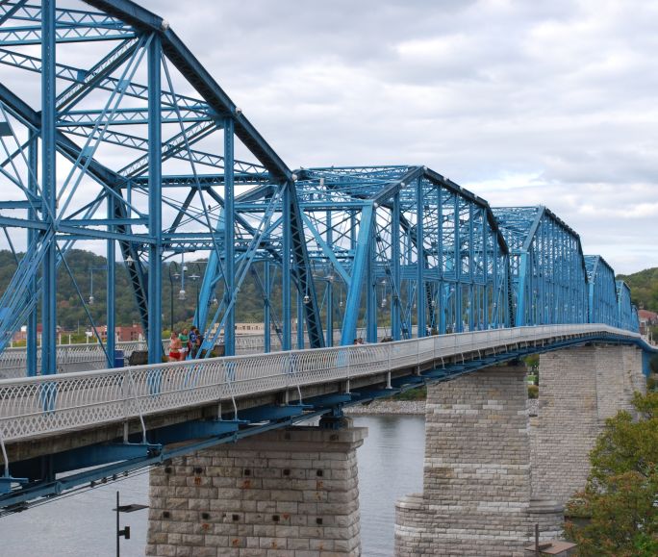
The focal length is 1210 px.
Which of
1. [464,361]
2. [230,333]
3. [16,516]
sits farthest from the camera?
[16,516]

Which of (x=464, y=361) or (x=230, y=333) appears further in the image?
(x=464, y=361)

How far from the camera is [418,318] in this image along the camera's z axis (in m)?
46.4

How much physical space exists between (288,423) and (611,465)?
82.4 feet

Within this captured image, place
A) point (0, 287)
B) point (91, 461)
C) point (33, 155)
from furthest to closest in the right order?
1. point (0, 287)
2. point (33, 155)
3. point (91, 461)

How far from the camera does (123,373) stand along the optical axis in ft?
55.0

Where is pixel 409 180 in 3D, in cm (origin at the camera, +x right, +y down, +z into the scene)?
(302, -369, 4534)

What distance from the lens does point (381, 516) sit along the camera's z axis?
57156mm

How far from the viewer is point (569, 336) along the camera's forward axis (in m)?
77.9

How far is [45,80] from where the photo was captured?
1859 cm

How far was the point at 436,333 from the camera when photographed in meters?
53.2

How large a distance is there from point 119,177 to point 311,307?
23.2 ft

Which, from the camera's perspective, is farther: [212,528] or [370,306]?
[370,306]

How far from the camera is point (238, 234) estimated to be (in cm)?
3731

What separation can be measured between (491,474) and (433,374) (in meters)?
14.8

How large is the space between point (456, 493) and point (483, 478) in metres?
1.35

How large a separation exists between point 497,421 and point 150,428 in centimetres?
3697

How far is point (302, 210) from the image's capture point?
40438mm

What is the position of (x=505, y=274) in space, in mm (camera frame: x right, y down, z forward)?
(10206, -222, 69688)

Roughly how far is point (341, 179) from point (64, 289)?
1889cm

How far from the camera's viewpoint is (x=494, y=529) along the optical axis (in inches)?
1966

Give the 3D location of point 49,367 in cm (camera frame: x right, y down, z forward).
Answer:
(-424, 136, 1830)

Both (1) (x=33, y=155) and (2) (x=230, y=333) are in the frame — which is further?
(2) (x=230, y=333)
